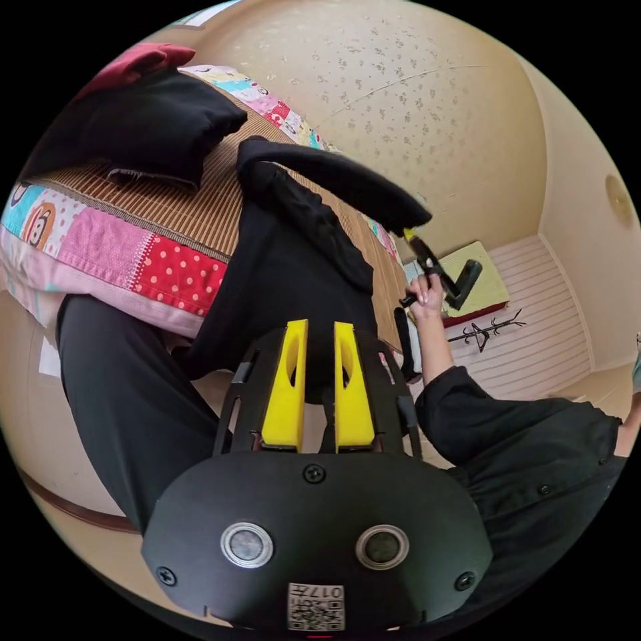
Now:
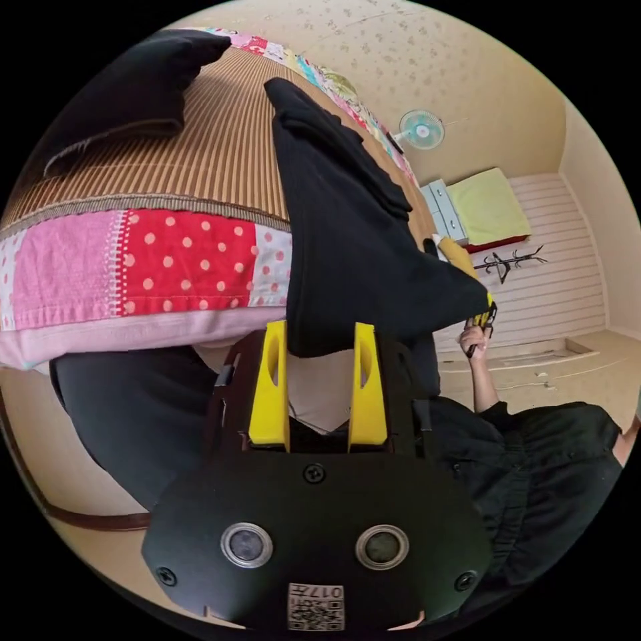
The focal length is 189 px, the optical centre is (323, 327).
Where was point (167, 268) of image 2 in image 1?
[167, 275]
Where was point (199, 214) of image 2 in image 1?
[195, 251]
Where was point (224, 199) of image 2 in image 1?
[211, 246]
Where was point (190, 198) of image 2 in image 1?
[192, 240]
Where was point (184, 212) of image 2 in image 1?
[186, 247]
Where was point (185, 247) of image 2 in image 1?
[181, 266]
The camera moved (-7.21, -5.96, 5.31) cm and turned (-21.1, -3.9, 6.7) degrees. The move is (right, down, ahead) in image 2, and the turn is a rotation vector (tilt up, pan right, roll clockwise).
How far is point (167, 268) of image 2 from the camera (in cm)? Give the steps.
In image 1: (167, 275)
Lens distortion: too large to triangulate
Depth by eye ~ 10.3 cm
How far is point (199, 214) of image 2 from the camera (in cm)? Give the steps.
In image 1: (195, 251)
Lens distortion: too large to triangulate
Depth by eye ~ 11.3 cm
